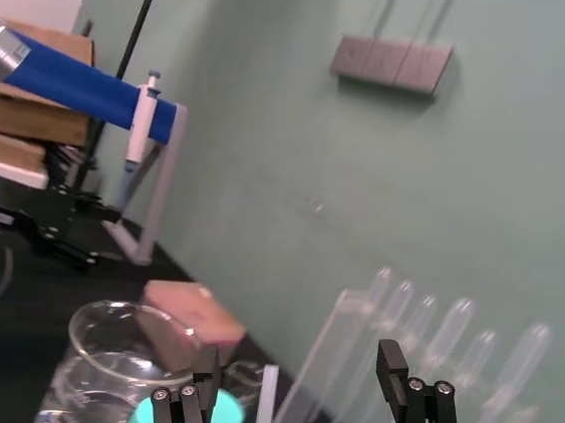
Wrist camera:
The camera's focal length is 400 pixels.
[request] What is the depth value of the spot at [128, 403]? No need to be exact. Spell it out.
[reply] twenty-two centimetres
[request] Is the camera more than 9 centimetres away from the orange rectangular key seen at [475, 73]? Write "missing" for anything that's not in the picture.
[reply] missing
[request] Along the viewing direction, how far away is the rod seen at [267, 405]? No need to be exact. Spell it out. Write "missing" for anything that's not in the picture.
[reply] eighteen centimetres
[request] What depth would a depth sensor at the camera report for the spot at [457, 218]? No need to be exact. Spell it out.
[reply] sixty-nine centimetres
